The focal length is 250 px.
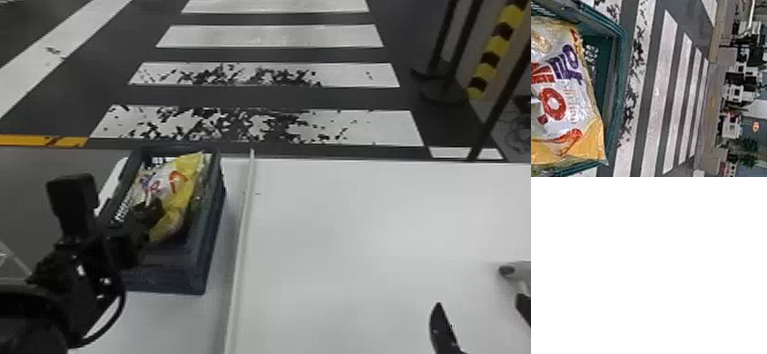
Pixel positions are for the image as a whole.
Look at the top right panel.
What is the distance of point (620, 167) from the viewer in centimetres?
251.2

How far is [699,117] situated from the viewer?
618.8 centimetres

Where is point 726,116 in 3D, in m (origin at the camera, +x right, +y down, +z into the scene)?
(2.482, 0.949, 8.811)

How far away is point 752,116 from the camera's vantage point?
14169mm

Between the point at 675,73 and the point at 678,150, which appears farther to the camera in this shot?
the point at 678,150

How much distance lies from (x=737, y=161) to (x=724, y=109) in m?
5.871

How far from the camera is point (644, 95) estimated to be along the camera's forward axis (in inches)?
112.89

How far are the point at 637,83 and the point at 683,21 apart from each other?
1713 millimetres

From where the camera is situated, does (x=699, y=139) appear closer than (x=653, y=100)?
No

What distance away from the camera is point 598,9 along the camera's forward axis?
185.6 centimetres

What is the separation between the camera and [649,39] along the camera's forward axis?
9.232 ft

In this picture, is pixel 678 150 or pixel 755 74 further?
pixel 755 74

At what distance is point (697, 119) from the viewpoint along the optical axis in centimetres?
592.5

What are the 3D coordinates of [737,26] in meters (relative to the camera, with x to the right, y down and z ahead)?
(2.693, -1.909, 8.542)

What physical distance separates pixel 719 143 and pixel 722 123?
1017 mm

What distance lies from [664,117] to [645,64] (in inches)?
43.75

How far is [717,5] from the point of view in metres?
6.343
